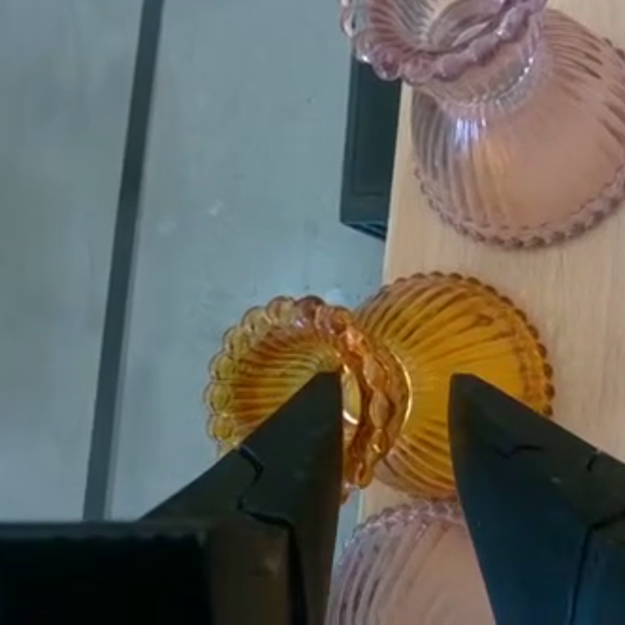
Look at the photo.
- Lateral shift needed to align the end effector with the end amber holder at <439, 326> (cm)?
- right: 1.5 centimeters
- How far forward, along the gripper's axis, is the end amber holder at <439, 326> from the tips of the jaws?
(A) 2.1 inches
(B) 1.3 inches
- (A) 2.1 inches
